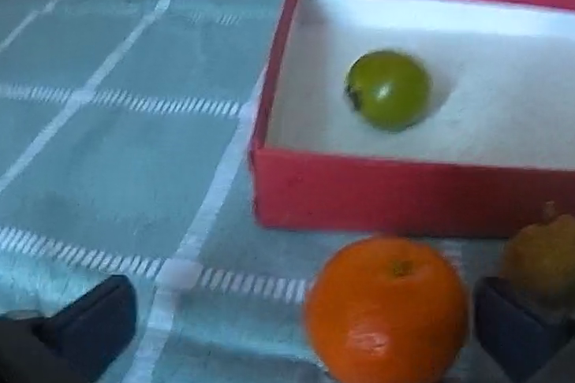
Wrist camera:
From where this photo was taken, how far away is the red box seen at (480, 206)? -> 18.8 cm.
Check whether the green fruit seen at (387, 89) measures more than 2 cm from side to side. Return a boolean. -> True
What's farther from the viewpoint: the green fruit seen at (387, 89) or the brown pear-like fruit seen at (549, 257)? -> The green fruit.
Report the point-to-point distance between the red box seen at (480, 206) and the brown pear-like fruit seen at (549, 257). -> 3.2 cm.
